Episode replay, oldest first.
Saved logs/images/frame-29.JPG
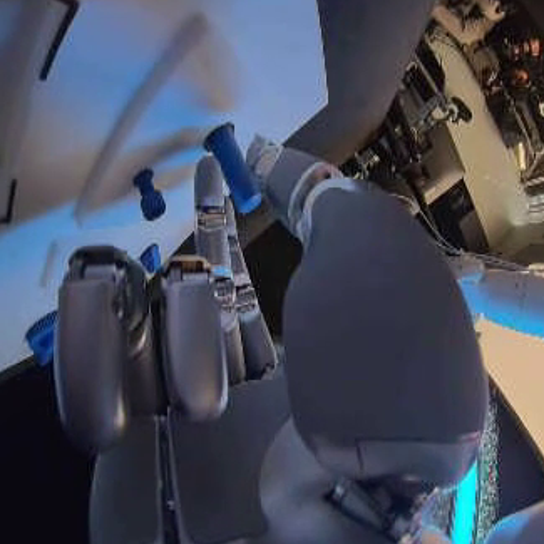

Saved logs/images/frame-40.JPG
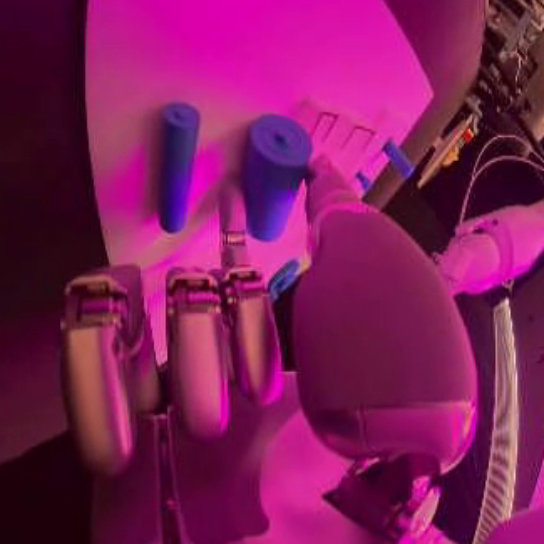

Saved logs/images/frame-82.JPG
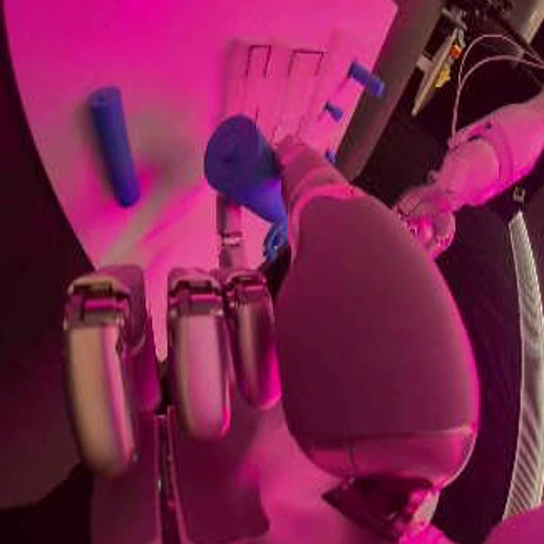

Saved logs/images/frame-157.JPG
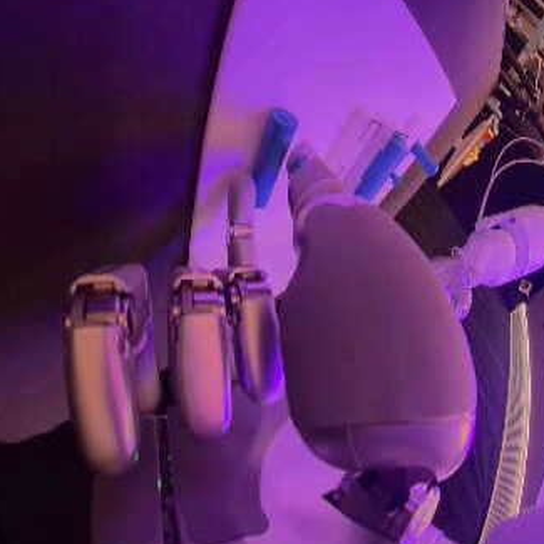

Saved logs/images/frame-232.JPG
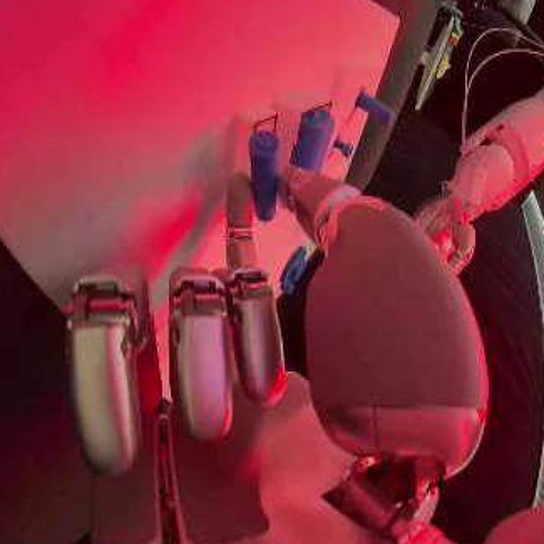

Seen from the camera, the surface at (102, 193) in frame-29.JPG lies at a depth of 9.9 cm.
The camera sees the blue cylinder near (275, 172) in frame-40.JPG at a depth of 10.3 cm.
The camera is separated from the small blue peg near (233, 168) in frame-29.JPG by 11.9 cm.
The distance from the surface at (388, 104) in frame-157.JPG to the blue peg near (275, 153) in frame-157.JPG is 12.7 cm.
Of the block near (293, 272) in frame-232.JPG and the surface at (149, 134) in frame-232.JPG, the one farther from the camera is the block near (293, 272) in frame-232.JPG.
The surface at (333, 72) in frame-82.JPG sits 19.3 cm from the camera.
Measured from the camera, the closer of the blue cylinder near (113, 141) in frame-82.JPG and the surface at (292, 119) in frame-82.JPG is the blue cylinder near (113, 141) in frame-82.JPG.
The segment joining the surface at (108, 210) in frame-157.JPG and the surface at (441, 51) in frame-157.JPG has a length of 27.4 cm.
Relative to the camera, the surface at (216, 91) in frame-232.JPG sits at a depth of 8.8 cm.
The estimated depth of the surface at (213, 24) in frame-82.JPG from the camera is 8.7 cm.
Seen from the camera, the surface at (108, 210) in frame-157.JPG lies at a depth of 9.1 cm.
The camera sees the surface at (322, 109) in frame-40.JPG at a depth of 11.2 cm.
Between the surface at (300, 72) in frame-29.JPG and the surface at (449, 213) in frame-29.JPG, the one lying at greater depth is the surface at (449, 213) in frame-29.JPG.
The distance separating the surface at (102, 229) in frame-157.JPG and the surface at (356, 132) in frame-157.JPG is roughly 17.0 cm.
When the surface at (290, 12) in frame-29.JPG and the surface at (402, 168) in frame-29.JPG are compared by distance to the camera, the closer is the surface at (290, 12) in frame-29.JPG.
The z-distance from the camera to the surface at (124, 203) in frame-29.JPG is 11.9 cm.
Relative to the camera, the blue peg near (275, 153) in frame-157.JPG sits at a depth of 10.4 cm.
